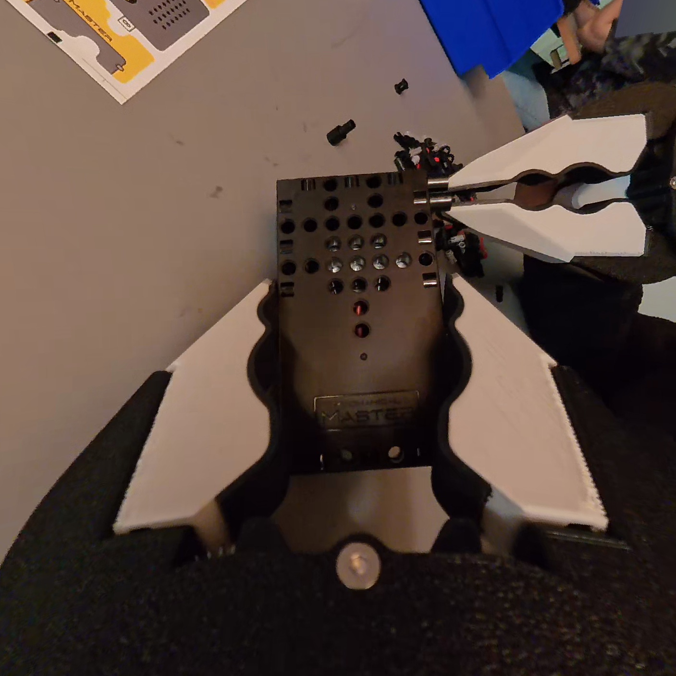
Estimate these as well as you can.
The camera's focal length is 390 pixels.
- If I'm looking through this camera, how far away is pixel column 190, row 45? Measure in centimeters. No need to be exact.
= 15
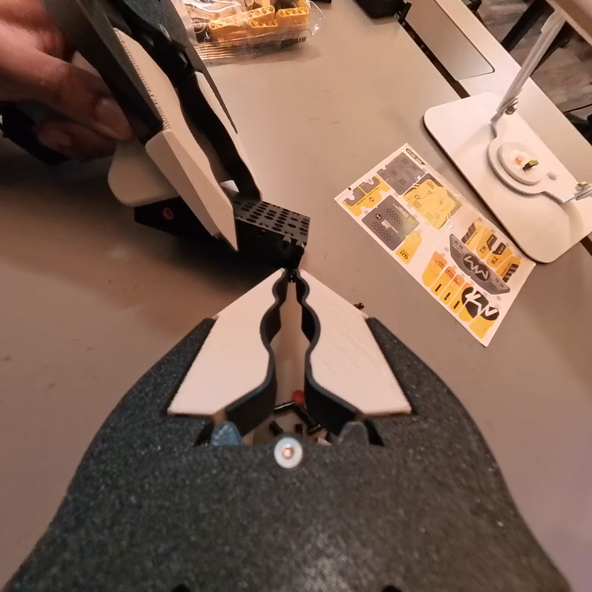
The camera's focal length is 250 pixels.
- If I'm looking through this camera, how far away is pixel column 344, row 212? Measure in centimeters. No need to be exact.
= 23
